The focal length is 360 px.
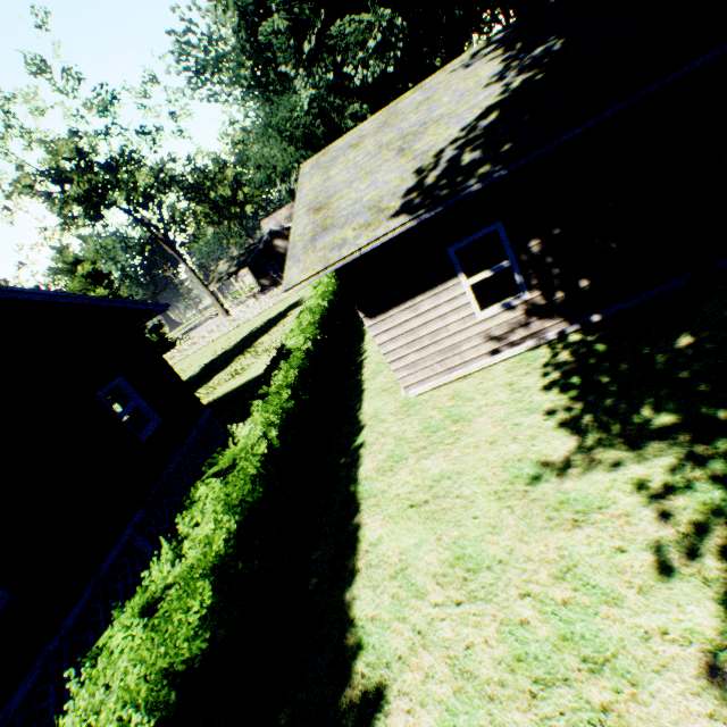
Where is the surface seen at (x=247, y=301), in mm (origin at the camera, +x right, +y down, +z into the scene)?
(-14514, -7717, 45312)

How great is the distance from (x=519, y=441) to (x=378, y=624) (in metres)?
3.21

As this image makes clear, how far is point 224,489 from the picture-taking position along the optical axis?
546 centimetres

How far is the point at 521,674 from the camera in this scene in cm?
332

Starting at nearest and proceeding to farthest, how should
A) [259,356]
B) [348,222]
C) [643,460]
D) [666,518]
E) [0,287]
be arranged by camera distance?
[666,518] → [643,460] → [348,222] → [0,287] → [259,356]

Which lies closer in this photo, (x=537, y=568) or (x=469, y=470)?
(x=537, y=568)

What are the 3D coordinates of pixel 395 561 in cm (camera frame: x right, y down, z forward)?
(44, 271, 497)

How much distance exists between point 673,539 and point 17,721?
8.45 m

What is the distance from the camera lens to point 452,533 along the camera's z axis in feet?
16.0

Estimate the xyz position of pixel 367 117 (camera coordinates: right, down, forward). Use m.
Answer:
(0.41, -25.05, 37.03)

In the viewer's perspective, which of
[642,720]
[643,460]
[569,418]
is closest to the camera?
[642,720]

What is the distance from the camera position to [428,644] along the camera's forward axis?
391 centimetres

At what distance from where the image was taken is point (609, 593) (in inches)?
137

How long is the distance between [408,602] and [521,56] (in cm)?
980

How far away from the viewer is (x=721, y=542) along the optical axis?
338cm

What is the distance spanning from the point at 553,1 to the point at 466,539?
11665 mm

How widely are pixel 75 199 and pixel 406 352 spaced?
3336 centimetres

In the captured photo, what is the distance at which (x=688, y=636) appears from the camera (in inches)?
117

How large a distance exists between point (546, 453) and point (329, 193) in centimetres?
665

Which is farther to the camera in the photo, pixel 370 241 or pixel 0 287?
pixel 0 287

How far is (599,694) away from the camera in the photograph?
2969 millimetres

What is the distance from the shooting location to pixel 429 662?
3.77 metres

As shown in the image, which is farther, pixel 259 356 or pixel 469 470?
pixel 259 356
